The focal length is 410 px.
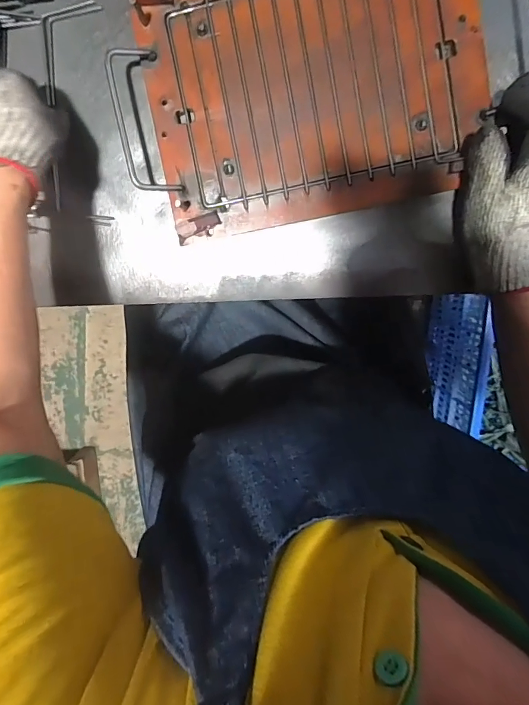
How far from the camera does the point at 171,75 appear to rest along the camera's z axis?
0.36m

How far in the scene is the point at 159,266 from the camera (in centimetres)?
41.7

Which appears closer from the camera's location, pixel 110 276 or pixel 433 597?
pixel 433 597

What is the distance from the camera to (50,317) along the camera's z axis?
1152 millimetres

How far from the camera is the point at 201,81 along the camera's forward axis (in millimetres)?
360

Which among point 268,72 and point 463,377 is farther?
point 463,377

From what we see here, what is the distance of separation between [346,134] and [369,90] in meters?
0.04

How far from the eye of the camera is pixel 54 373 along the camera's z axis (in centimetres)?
119.9

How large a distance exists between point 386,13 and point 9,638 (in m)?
0.50

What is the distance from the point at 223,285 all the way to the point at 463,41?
1.022ft

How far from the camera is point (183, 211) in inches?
15.26

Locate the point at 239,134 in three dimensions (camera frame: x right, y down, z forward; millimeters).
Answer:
(-25, -213, 371)

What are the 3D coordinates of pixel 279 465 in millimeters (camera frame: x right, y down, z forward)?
(8, 73, 285)

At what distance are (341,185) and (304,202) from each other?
0.124 feet

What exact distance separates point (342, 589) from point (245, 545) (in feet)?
0.17

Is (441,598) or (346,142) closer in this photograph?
(441,598)

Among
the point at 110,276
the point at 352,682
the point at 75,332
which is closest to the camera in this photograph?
the point at 352,682

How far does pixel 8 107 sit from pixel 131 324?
1.016ft

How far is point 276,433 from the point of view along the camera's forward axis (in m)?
0.31

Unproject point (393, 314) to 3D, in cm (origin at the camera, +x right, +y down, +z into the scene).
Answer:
(16.9, -5.5, 55.1)

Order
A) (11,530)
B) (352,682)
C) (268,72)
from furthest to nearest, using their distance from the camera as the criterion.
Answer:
(268,72) → (11,530) → (352,682)

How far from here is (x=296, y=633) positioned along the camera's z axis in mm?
194

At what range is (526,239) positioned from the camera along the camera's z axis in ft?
1.12
